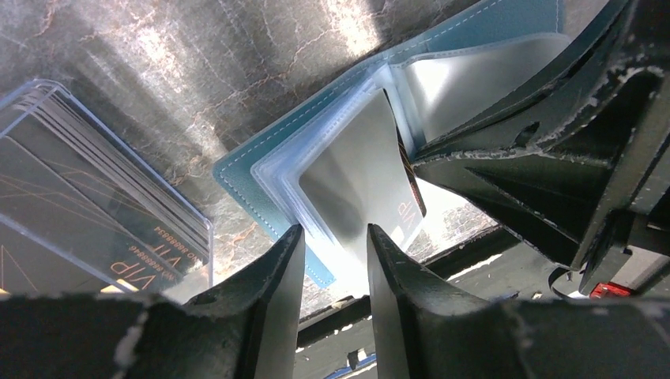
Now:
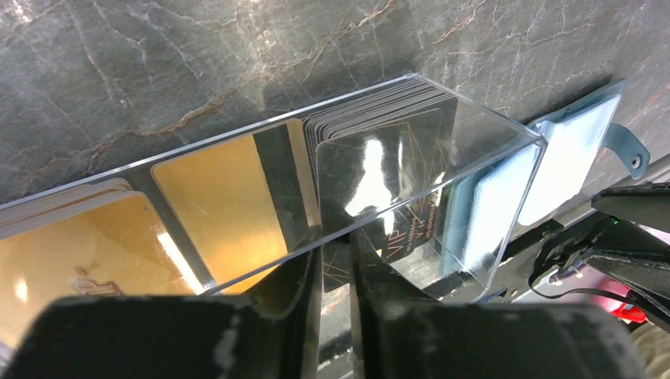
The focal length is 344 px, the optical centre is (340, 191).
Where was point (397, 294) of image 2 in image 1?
on the gripper
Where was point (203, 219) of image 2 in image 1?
out of view
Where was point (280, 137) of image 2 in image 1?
out of view
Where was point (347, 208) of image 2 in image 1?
out of view
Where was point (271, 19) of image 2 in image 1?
out of view
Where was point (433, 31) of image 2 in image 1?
[19, 21]
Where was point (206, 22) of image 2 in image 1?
out of view
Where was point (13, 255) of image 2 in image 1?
out of view
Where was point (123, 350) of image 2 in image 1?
on the gripper
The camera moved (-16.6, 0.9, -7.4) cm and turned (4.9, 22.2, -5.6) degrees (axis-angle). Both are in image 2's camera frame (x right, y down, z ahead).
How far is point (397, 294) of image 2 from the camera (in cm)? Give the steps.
Same point in image 1: it moves with the camera, so can't triangulate
Estimated depth ≈ 7.6 cm
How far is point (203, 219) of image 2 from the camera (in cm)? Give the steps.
Same point in image 1: out of view, so can't triangulate
Estimated depth ≈ 13.1 cm
